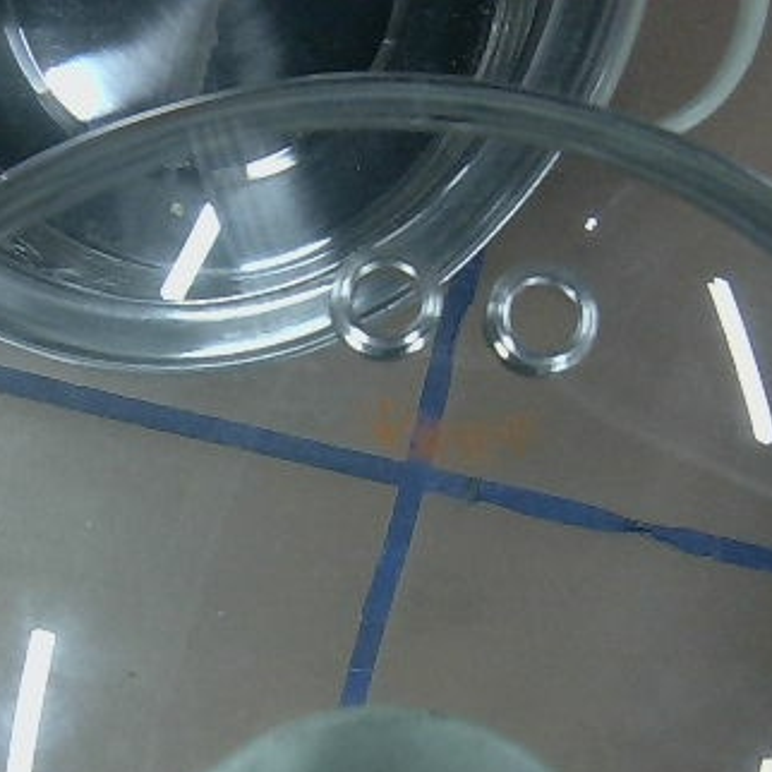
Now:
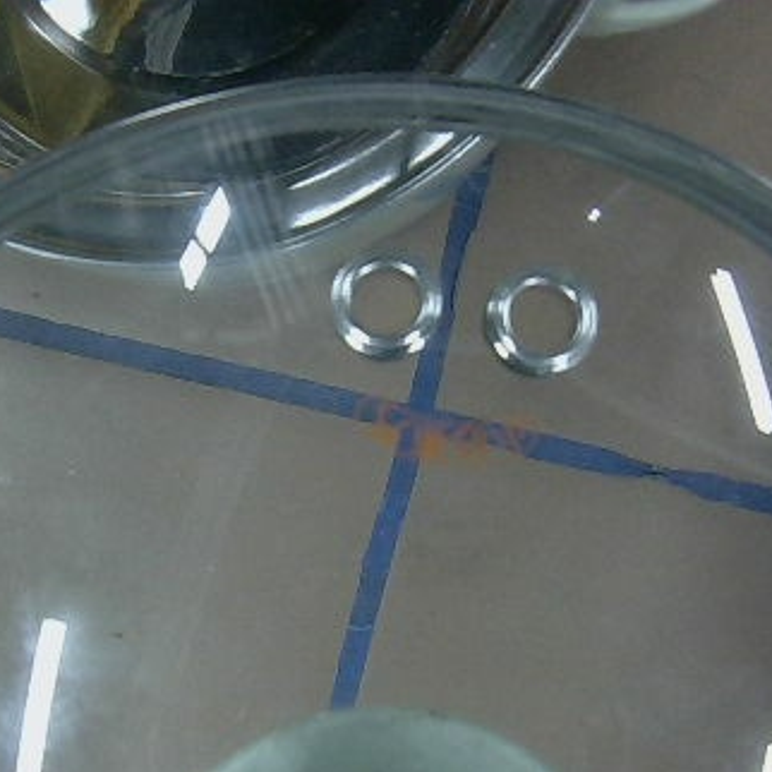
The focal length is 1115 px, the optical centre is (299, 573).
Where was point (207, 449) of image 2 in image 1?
[217, 503]
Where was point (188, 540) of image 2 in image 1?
[198, 588]
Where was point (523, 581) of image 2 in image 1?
[516, 628]
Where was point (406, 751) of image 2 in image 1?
moved
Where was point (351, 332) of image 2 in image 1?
moved
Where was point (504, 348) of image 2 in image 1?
moved
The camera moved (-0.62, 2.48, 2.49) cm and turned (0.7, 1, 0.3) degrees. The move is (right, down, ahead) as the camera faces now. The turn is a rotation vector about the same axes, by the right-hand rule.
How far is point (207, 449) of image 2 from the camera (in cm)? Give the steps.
In image 1: (217, 503)
Lens distortion: small
Corrected for the turn = (217, 503) rotated by (-0.7, -1, -0.3) degrees = (197, 517)
Disparity in y = 517 - 449 = 68 px
Pixels from centre = 517 - 573 = -56 px
Depth = (focal length * move down - pixels from centre * move ahead) / disparity = (1115 * 2.48 - (-56) * 2.49) / 68 = (2765.2 - (-139.44)) / 68 = 2904.64 / 68 = 42.7 cm
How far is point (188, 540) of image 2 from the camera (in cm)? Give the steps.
In image 1: (198, 588)
Lens distortion: small
Corrected for the turn = (198, 588) rotated by (-0.7, -1, -0.3) degrees = (178, 602)
Disparity in y = 602 - 540 = 62 px
Pixels from centre = 602 - 573 = 29 px
Depth = (focal length * move down - pixels from centre * move ahead) / disparity = (1115 * 2.48 - 29 * 2.49) / 62 = (2765.2 - 72.21) / 62 = 2692.99 / 62 = 43.4 cm
